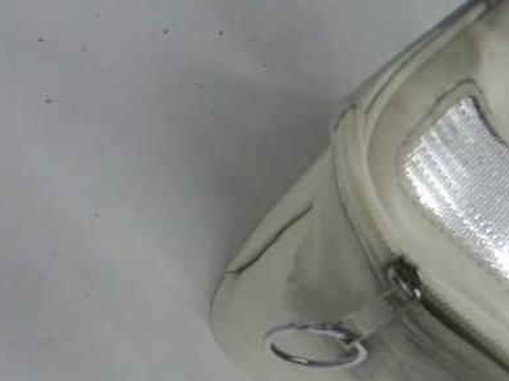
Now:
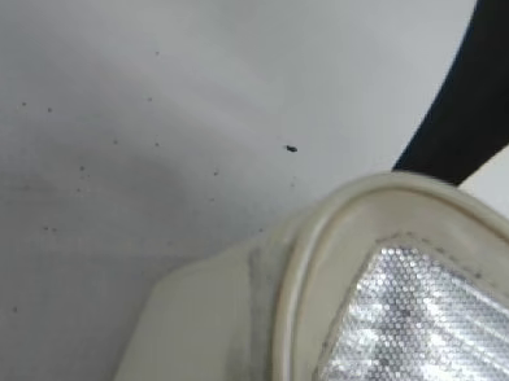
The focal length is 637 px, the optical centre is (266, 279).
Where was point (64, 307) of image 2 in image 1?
[299, 83]
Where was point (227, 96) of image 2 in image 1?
[429, 15]
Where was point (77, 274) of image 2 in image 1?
[312, 69]
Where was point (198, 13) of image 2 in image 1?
out of view
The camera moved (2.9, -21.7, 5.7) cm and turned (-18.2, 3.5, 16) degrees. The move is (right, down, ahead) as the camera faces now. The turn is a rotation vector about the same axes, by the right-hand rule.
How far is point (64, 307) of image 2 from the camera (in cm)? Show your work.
Same point in image 1: (299, 83)
Lens distortion: small
With the camera's turn undone = (299, 83) rotated by (18.2, -3.5, -16) degrees = (166, -166)
Shift in y = -166 - 307 = -473 px
Pixels from centre = -166 - 279 = -445 px
Depth = (focal length × move down - pixels from centre × move ahead) / shift = (637 × (-21.7) - (-445) × 5.7) / (-473) = (-13822.9 - (-2536.5)) / (-473) = -11286.4 / (-473) = 23.9 cm
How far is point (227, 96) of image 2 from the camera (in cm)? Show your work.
Same point in image 1: (429, 15)
Lens distortion: small
With the camera's turn undone = (429, 15) rotated by (18.2, -3.5, -16) degrees = (293, -302)
Shift in y = -302 - 96 = -398 px
Pixels from centre = -302 - 279 = -581 px
Depth = (focal length × move down - pixels from centre × move ahead) / shift = (637 × (-21.7) - (-581) × 5.7) / (-398) = (-13822.9 - (-3311.7)) / (-398) = -10511.2 / (-398) = 26.4 cm
